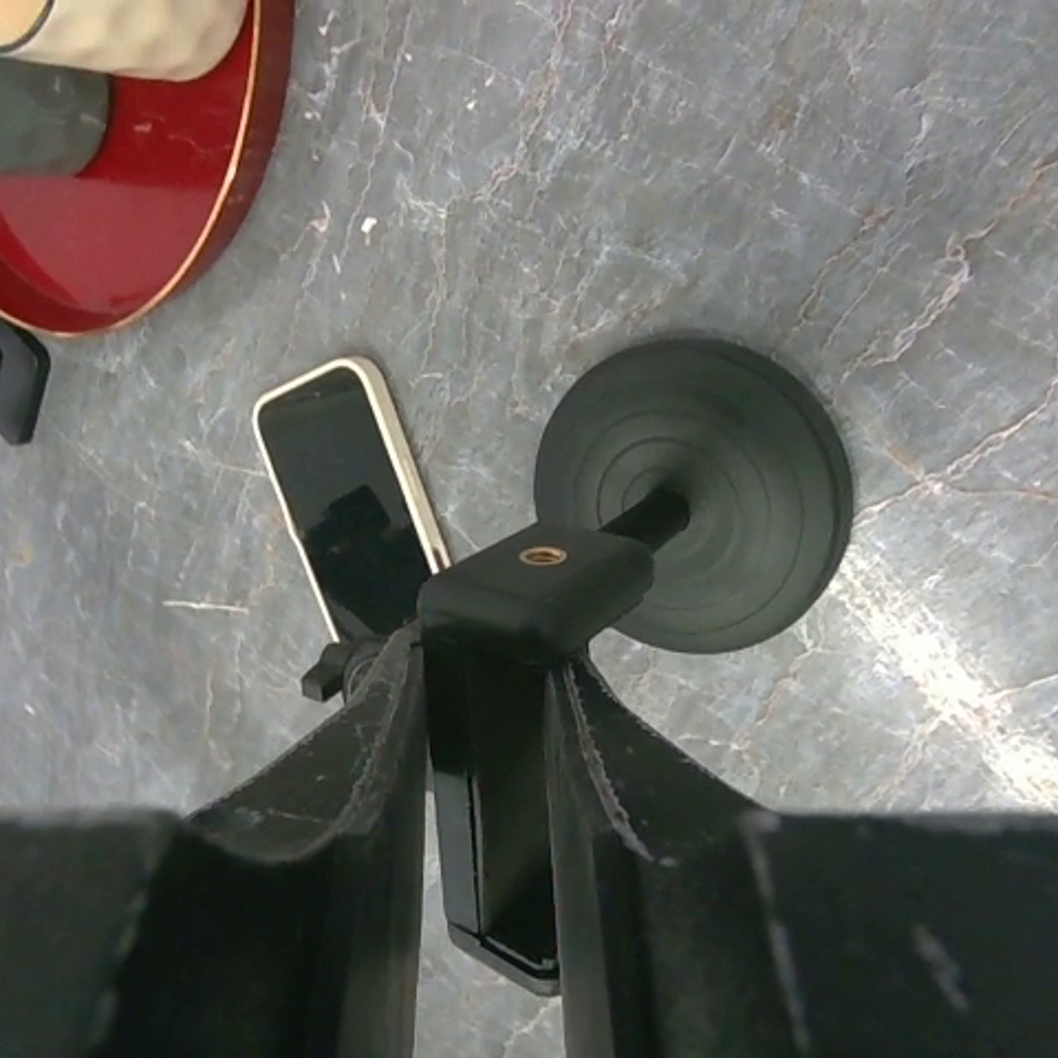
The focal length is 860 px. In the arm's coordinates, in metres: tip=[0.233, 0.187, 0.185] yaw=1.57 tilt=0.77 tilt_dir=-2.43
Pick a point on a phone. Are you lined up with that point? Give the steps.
Phone: pixel (338, 457)
Where the gripper would land, going straight down: (491, 651)
Offset right in the image ≈ -0.182 m
Offset up in the image ≈ -0.018 m, ignoring height (the point only appears above the landing spot because of the viewpoint)
Image right, in the arm's axes = (cos(yaw), sin(yaw)) = (cos(1.57), sin(1.57)) = (0.001, 1.000)
Image up, in the arm's axes = (-sin(yaw), cos(yaw)) = (-1.000, 0.001)
Move = offset right × image right + offset up × image up = -0.182 × (0.001, 1.000) + (-0.018) × (-1.000, 0.001) = (0.018, -0.182) m
Target = tip + move = (0.233, 0.187) + (0.018, -0.182) = (0.251, 0.005) m
Distance to move = √(0.018² + (-0.182)²) = 0.183 m
Lined up (within 0.02 m)? 0.183 ≥ 0.02, so no
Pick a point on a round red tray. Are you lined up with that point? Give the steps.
Round red tray: pixel (69, 254)
Where the gripper would land, going straight down: (491, 651)
Offset right in the image ≈ -0.361 m
Offset up in the image ≈ 0.068 m
Image right, in the arm's axes = (cos(yaw), sin(yaw)) = (cos(1.57), sin(1.57)) = (0.001, 1.000)
Image up, in the arm's axes = (-sin(yaw), cos(yaw)) = (-1.000, 0.001)
Move = offset right × image right + offset up × image up = -0.361 × (0.001, 1.000) + 0.068 × (-1.000, 0.001) = (-0.068, -0.361) m
Target = tip + move = (0.233, 0.187) + (-0.068, -0.361) = (0.165, -0.174) m
Distance to move = √((-0.068)² + (-0.361)²) = 0.367 m
Lined up (within 0.02 m)? 0.367 ≥ 0.02, so no
